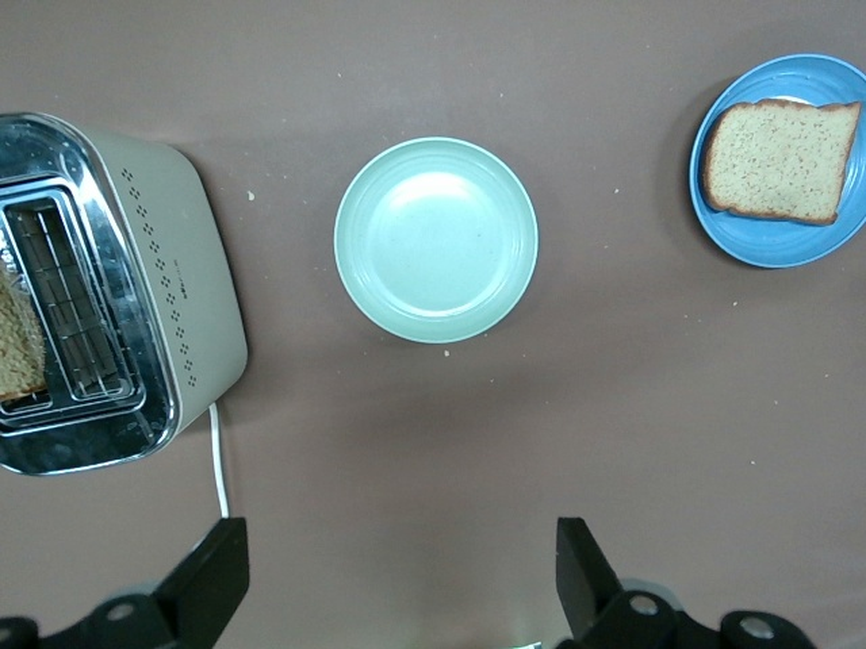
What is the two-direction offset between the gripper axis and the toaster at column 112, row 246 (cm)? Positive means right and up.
(-20.7, 10.2)

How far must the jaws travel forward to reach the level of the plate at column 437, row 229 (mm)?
373

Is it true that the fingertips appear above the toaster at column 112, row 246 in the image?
no

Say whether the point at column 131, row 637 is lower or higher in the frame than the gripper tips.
lower

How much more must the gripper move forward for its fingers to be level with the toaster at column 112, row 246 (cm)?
19.3

